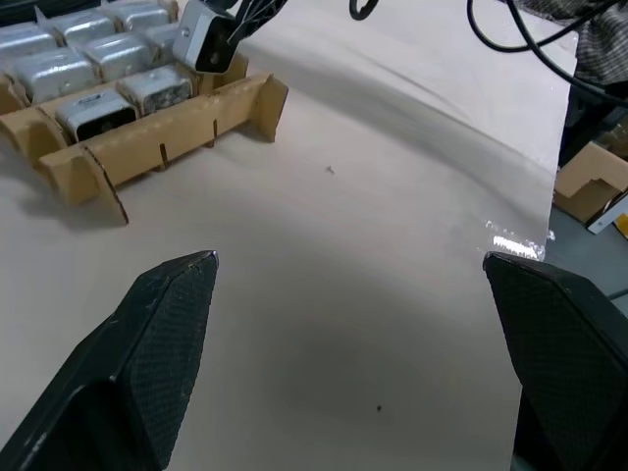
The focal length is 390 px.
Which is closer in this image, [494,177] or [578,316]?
[578,316]

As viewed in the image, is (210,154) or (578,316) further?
(210,154)

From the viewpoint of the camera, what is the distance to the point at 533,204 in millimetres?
335

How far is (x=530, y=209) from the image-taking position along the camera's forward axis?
1.083 feet

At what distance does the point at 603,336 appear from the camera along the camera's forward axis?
2.41 inches

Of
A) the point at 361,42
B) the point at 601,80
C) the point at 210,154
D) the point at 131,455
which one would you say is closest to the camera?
the point at 131,455

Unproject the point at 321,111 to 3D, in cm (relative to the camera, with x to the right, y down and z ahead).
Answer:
(0.6, -11.4, 34.8)

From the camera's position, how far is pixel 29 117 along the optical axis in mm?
221

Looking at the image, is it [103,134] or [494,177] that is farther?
[494,177]

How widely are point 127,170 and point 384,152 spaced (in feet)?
0.66

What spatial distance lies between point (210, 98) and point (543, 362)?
10.16 inches

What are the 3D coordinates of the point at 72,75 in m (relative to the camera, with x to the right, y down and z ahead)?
(-0.154, -0.104, 0.243)

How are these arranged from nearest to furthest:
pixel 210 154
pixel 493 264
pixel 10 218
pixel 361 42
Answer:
1. pixel 493 264
2. pixel 10 218
3. pixel 210 154
4. pixel 361 42

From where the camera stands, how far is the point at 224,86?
0.931 feet

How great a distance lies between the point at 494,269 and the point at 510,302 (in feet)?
0.04

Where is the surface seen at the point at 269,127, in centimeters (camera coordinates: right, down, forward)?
(-3.5, -8.7, 30.4)

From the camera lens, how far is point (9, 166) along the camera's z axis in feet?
0.79

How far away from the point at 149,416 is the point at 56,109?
22.3cm

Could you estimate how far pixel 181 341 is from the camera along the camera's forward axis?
0.08m

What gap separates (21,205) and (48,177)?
3.2 cm

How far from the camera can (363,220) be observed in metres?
0.28

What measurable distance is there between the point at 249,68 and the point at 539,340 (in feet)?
1.18

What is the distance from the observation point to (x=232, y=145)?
0.979 ft
